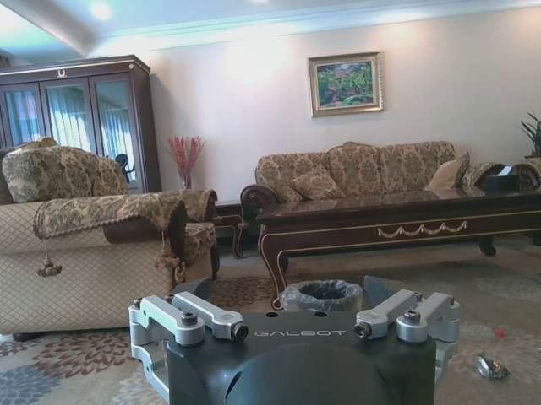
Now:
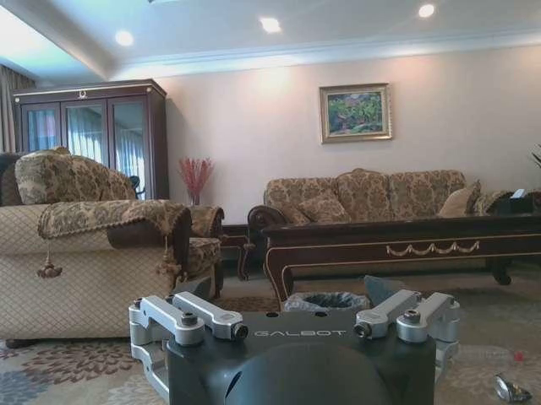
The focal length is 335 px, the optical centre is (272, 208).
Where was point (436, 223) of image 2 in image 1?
[425, 205]
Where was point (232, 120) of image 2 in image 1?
[220, 95]
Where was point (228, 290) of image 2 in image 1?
[225, 270]
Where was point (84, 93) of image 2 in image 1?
[63, 71]
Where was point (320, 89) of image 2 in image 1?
[309, 59]
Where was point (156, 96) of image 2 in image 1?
[140, 72]
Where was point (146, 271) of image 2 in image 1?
[145, 263]
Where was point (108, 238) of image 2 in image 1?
[105, 235]
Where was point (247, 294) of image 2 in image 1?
[243, 274]
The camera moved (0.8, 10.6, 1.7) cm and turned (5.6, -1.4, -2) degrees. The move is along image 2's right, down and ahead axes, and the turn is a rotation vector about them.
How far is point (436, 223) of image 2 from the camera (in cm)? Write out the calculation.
Match in image 1: (425, 205)
Lens distortion: small
With the camera's turn undone = (425, 205) rotated by (-5.6, 1.4, 2) degrees = (435, 244)
Parallax in y = 244 - 223 = 21 px
Pixels from centre = 244 - 208 = 36 px
Depth = (focal length * move down - pixels from centre * move ahead) / parallax = (335 * 10.6 - 36 * 1.7) / 21 = (3551 - 61.2) / 21 = 3489.8 / 21 = 166.2 cm
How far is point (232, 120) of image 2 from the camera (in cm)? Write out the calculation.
Match in image 1: (220, 95)
Lens distortion: small
With the camera's turn undone = (220, 95) rotated by (-5.6, 1.4, 2) degrees = (233, 129)
Parallax in y = 129 - 120 = 9 px, too small to triangulate
Estimated depth: about 397.9 cm
